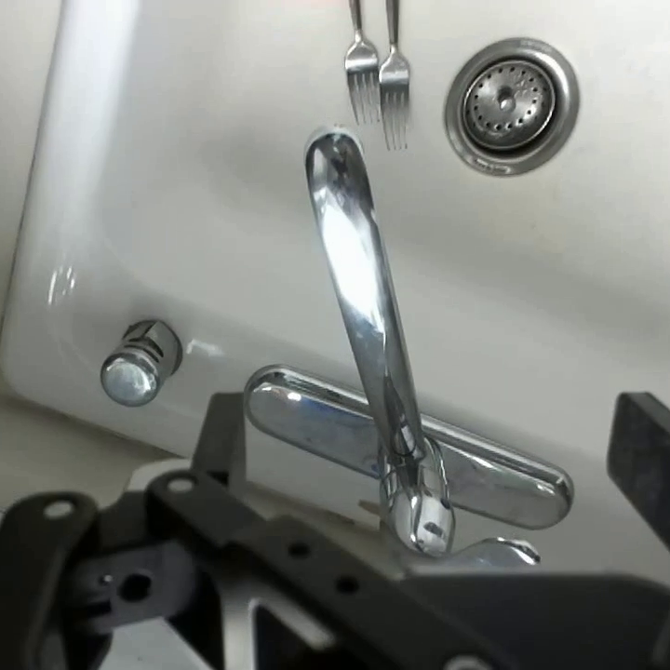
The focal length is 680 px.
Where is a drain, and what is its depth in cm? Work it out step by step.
Location: (513, 94)
Edge pixels: (463, 68), (560, 146)
Size in pixels = √((560 - 463)² + (146 - 68)²) = 124 px
Real size ≈ 11.0 cm
Depth = focal length × real size / size in pixels = 680 × 11.0 / 124 = 60.3 cm
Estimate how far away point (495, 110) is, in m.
0.601
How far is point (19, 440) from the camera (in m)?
0.512
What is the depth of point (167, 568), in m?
0.114
